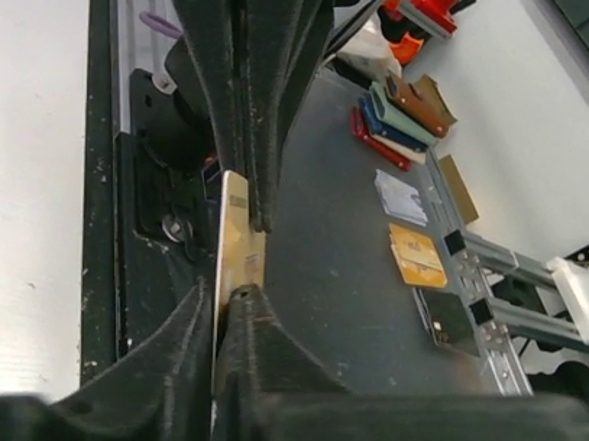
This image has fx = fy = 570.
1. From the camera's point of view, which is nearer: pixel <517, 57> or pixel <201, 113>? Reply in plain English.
In this photo, of pixel <517, 57> and pixel <201, 113>, the one closer to the camera is pixel <201, 113>.
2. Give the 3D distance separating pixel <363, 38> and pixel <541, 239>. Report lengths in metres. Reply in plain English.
Taking depth into account, pixel <363, 38> and pixel <541, 239> are 1.88 m apart.
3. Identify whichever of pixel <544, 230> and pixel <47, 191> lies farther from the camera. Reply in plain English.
Comparing pixel <47, 191> and pixel <544, 230>, the more distant object is pixel <544, 230>.
